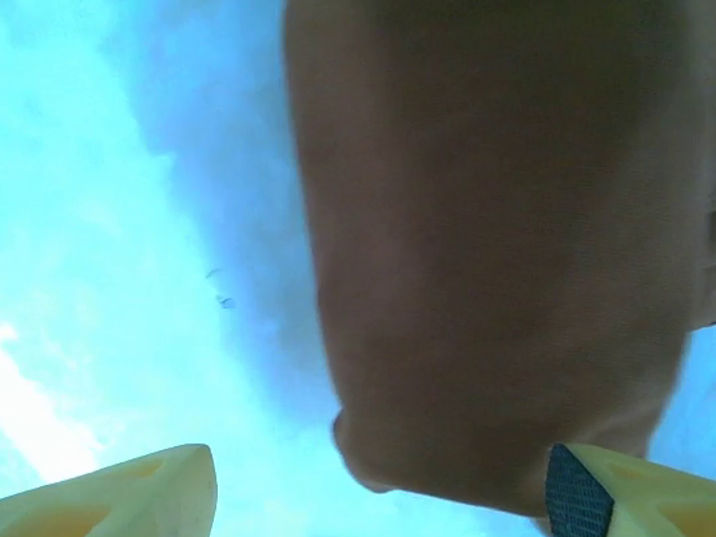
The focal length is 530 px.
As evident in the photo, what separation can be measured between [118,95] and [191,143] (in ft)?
0.07

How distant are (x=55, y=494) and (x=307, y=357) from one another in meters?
0.11

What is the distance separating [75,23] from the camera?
136mm

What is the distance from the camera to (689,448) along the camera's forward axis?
24.7 centimetres

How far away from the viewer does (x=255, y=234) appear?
0.16 m

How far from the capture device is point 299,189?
6.41 inches

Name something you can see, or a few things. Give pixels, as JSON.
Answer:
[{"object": "pants", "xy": [489, 213]}]

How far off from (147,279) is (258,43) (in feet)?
0.25

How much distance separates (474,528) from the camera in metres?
0.21

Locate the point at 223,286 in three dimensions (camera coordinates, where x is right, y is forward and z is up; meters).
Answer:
(-0.041, 0.162, -0.006)

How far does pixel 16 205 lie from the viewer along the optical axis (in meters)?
0.14

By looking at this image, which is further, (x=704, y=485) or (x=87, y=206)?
(x=87, y=206)

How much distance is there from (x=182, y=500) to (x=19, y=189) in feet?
0.34

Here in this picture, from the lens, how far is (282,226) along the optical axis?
16.4 cm

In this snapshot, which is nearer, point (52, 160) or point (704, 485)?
point (704, 485)

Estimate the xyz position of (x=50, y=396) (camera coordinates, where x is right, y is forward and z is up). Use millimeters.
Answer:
(-88, 154, -37)

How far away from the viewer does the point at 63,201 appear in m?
0.14
